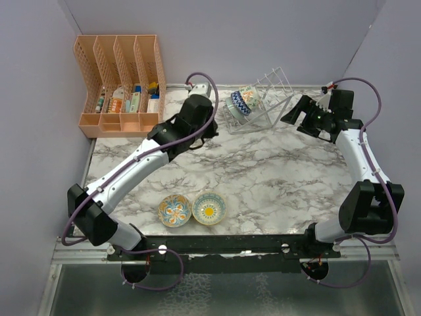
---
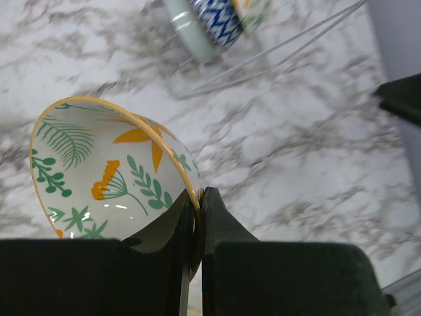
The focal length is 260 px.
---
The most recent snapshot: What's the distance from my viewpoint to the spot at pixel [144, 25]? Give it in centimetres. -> It's roughly 42.4 centimeters from the lens.
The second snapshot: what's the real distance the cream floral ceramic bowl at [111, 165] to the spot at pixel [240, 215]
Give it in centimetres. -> Somewhere around 30.1 centimeters.
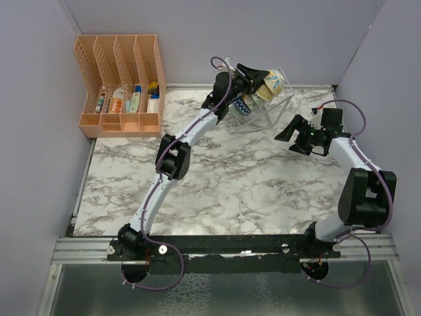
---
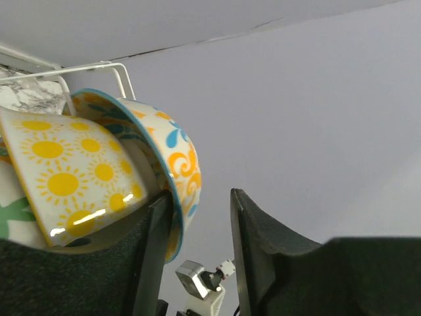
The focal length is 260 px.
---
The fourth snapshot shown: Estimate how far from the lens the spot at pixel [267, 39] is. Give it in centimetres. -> Close to 54.1 centimeters.
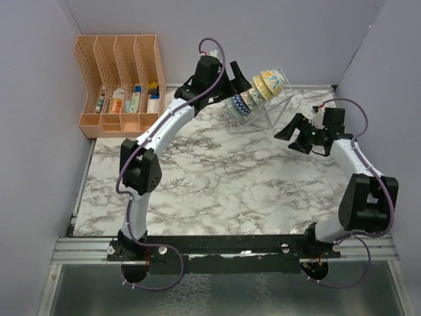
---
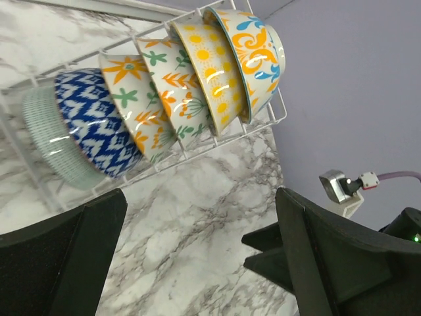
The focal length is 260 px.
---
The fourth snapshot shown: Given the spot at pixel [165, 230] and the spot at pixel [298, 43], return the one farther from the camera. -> The farther one is the spot at pixel [298, 43].
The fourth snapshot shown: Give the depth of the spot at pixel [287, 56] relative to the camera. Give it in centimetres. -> Depth: 54.4 centimeters.
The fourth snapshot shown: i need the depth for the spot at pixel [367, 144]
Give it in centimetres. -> The depth is 55.9 centimeters.
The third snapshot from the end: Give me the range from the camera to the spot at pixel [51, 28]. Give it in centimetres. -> Maybe 36.4 centimeters.
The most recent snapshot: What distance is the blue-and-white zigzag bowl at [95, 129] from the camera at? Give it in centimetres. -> It's about 21.2 centimeters away.
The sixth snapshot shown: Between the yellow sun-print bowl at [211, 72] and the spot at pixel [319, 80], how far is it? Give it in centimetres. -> Looks like 47.9 centimeters.
